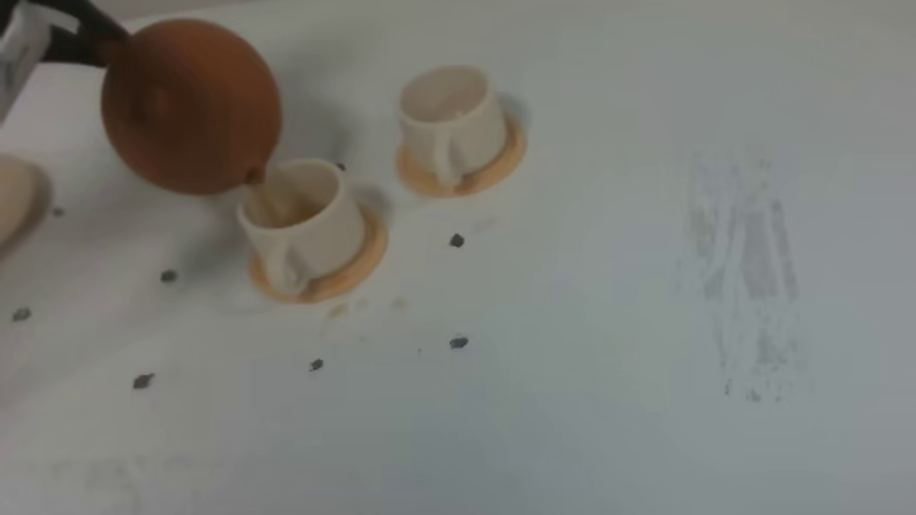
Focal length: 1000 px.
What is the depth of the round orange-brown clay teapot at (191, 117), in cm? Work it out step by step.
Real size ~ 7.9 cm
Edges: (191, 20), (191, 192)
Size in the image = 192 - 20 = 172 px
Distance = focal length * real size / size in the image = 1000 * 7.9 / 172 = 45.9 cm
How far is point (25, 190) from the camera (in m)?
0.615
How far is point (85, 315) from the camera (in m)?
0.547
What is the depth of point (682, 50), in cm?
60.3
